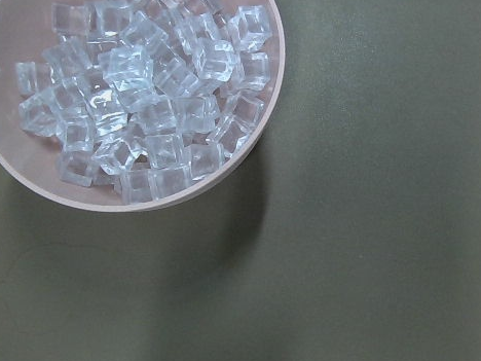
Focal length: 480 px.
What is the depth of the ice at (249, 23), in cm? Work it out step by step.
Real span ≈ 2.8 cm
Endpoints: (248, 7), (251, 51)
Span in pixels = √((251 - 248)² + (51 - 7)²) = 44 px
Depth = focal length × real span / span in pixels = 480 × 2.8 / 44 = 30.5 cm
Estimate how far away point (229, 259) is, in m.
0.36
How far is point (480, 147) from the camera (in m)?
0.37
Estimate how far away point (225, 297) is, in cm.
35.4
